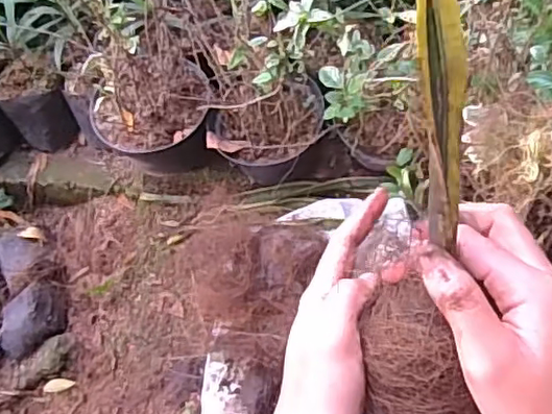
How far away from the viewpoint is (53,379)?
1067 millimetres

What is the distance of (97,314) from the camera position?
3.523ft

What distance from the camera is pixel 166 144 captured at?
0.936m

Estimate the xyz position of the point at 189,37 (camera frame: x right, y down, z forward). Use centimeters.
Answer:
(-12.8, -25.3, 91.6)

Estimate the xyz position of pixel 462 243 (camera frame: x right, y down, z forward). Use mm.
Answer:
(88, 17, 297)

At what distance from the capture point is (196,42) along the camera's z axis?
0.920 m

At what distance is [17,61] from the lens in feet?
3.510

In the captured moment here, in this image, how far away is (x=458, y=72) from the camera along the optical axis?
0.256m

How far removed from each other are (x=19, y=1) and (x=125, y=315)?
54.8 cm

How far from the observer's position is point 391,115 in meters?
0.873

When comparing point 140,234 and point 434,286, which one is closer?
point 434,286

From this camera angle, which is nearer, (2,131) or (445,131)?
(445,131)

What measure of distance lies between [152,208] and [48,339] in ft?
0.909

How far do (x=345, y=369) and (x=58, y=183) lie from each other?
93.2 cm

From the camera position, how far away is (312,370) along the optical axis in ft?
1.002

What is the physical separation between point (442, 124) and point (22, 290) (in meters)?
0.978

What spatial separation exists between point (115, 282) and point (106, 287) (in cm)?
2.5

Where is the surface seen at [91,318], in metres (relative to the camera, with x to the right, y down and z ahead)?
(-0.313, 0.188, 1.079)

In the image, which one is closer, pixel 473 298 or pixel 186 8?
pixel 473 298

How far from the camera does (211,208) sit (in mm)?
906

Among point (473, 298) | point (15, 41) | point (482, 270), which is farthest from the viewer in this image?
point (15, 41)

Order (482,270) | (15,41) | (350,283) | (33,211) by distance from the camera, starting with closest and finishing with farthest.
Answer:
1. (482,270)
2. (350,283)
3. (15,41)
4. (33,211)

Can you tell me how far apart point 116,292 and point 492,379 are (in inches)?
34.82
